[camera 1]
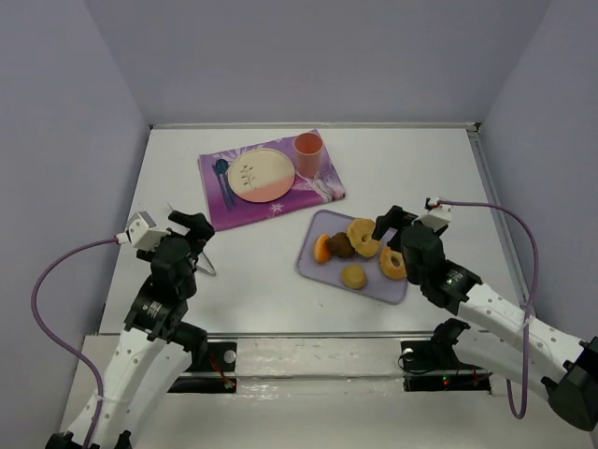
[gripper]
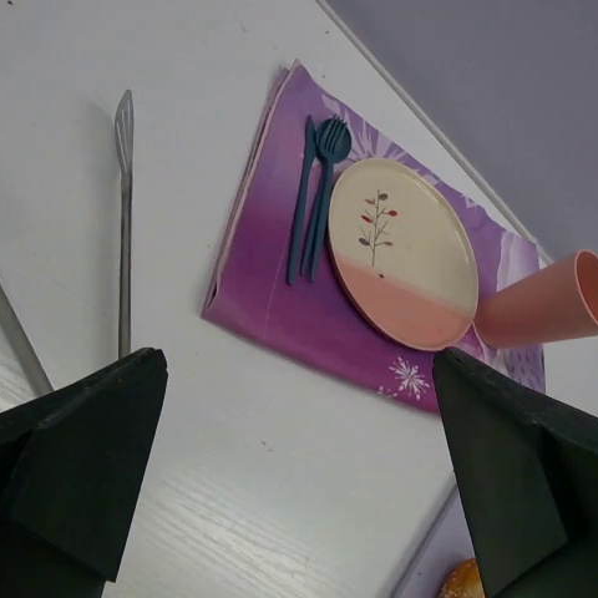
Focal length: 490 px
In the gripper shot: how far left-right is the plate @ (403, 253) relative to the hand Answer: 9.3cm to the right
